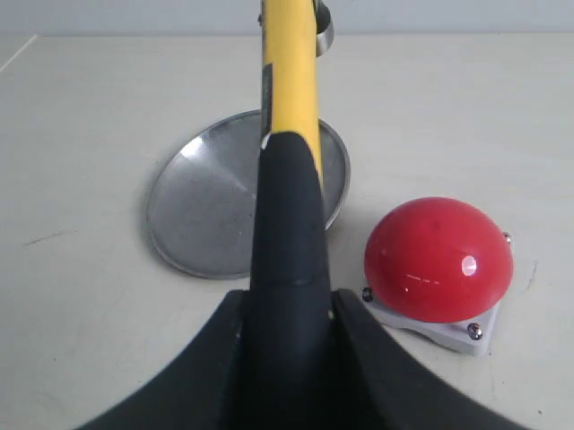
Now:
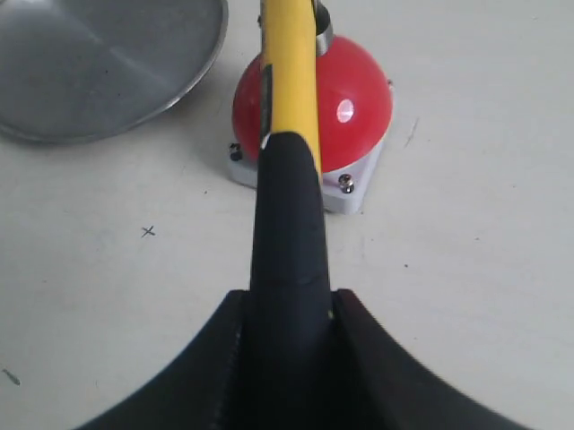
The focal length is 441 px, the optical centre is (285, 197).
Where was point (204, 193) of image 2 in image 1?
hidden
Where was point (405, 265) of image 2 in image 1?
[539, 411]
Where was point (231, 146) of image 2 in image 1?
[364, 290]
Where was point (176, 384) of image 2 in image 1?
on the gripper
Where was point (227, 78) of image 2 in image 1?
[352, 220]
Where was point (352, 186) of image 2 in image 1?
[480, 334]
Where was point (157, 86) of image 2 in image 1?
hidden
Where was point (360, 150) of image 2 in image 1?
[486, 300]
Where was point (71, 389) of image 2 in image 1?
out of view
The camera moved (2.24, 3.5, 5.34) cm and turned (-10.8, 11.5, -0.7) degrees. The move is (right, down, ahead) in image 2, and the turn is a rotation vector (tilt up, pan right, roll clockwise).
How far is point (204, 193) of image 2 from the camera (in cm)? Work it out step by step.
Match in image 1: hidden, so can't triangulate
Estimated depth ~ 28.4 cm
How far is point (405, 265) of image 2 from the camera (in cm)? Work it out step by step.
Match in image 1: (539, 411)
Lens distortion: small
Without the rotation = (539, 411) rotated by (10.8, -11.5, 0.7) degrees = (418, 305)
Disparity in y = 305 - 265 = 40 px
Pixels from centre = 305 - 197 = 108 px
Depth = (focal length * move down - pixels from centre * move ahead) / disparity = (441 * 3.5 - 108 * 5.34) / 40 = (1543.5 - 576.72) / 40 = 966.78 / 40 = 24.2 cm
